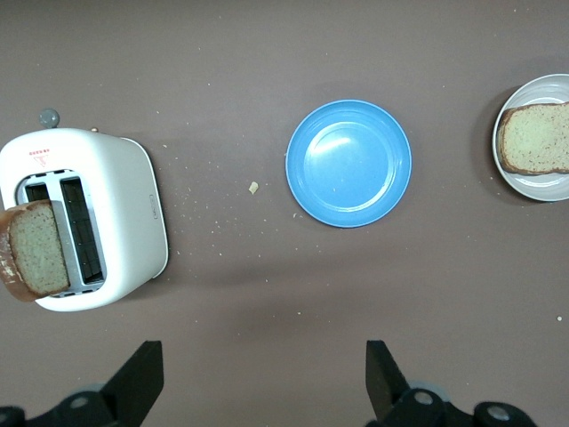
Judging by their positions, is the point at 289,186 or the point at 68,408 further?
the point at 289,186

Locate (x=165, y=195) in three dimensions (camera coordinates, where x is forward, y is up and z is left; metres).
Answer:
(0.565, 0.036, 0.199)

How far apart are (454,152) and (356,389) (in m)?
0.44

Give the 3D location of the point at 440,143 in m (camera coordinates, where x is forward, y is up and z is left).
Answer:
(0.564, 0.121, -0.252)

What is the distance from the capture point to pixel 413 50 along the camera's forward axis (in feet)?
1.80

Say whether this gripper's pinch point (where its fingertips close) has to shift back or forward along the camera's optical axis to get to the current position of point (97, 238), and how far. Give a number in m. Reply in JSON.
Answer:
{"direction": "forward", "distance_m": 0.245}

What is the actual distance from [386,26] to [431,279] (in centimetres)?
42.2

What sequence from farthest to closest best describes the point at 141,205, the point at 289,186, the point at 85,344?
the point at 85,344
the point at 289,186
the point at 141,205

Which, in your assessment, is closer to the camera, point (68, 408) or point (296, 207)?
point (68, 408)

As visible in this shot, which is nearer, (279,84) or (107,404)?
(107,404)

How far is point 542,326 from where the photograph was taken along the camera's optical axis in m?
0.60

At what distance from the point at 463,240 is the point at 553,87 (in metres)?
0.28

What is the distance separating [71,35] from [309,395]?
71.4 centimetres

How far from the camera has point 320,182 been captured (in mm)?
558

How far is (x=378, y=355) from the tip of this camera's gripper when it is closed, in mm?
56

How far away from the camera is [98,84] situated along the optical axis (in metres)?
0.55

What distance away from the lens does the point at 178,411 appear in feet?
1.99

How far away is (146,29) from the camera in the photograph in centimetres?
53.8

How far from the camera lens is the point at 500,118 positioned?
1.788 ft

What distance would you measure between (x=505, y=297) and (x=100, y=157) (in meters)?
0.66

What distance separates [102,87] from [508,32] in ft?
2.15

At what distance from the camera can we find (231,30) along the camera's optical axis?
1.772ft

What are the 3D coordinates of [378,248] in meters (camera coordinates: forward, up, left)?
(0.580, -0.053, -0.153)

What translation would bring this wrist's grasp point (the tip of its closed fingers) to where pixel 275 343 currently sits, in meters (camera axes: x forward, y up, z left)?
(0.430, -0.156, 0.011)

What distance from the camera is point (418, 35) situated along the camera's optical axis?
0.55 meters

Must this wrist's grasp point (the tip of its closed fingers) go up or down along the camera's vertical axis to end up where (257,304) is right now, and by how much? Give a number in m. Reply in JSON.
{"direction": "down", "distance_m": 0.086}

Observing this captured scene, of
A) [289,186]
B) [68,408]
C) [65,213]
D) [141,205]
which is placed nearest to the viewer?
[68,408]
